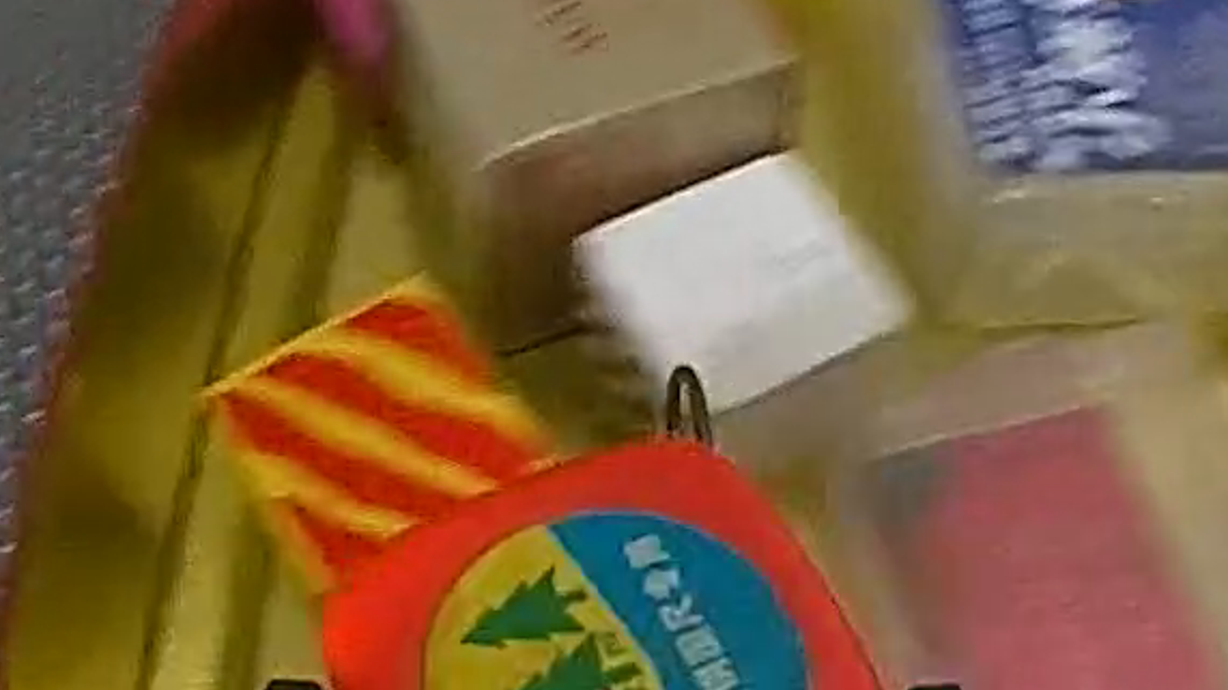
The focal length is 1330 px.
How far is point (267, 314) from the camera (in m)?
0.192
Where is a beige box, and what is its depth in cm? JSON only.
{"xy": [581, 46], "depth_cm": 16.6}
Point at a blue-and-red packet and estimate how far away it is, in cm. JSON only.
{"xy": [1076, 46], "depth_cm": 18.2}
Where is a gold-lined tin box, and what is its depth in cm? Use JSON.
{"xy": [119, 467], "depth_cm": 15.0}
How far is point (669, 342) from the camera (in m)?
0.160
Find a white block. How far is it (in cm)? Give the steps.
Location: (743, 282)
Edges: (628, 339), (850, 228)
Size in the image = √((850 − 628)² + (339 − 228)²) = 248 px
Physical size ≈ 3.2 cm
Depth = focal length × physical size / size in the image = 1330 × 3.2 / 248 = 17.2 cm
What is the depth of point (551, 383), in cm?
18.5
